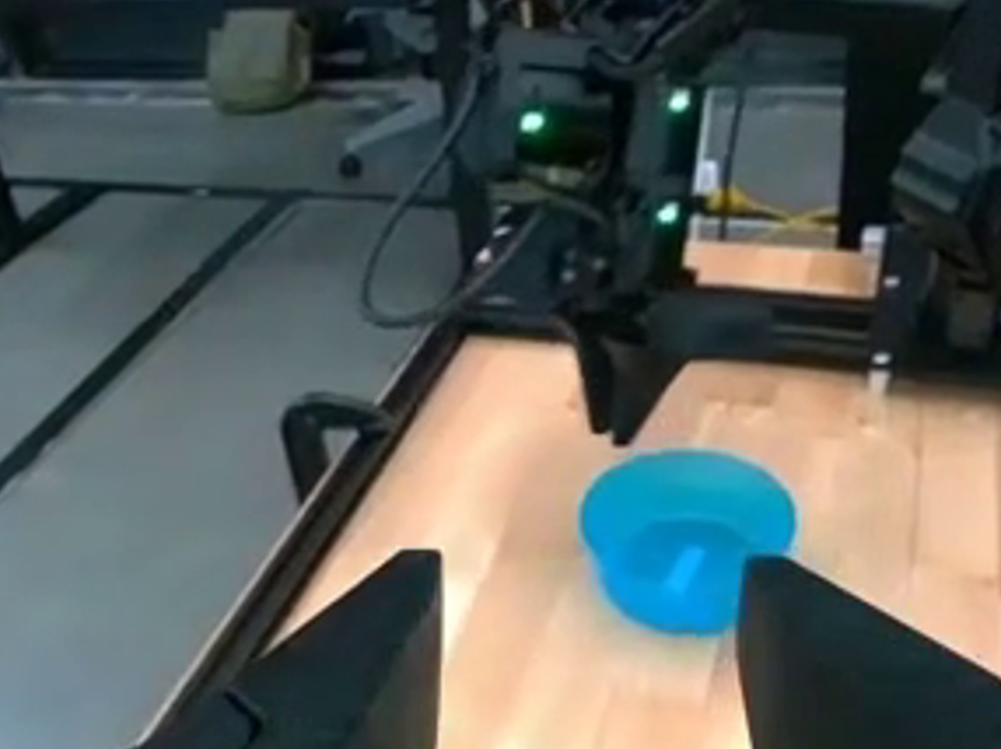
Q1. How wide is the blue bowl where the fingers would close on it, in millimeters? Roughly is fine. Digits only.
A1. 115

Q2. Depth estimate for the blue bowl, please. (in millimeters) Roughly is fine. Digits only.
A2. 647

